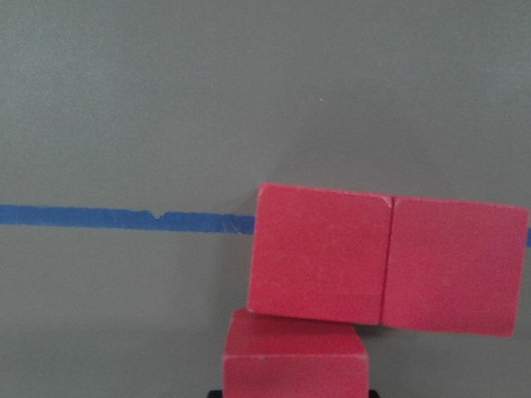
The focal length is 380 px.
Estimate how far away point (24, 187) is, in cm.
19.3
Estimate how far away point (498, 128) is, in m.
0.194
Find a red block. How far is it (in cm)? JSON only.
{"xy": [275, 356], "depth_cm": 13.3}
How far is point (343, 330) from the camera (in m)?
0.151
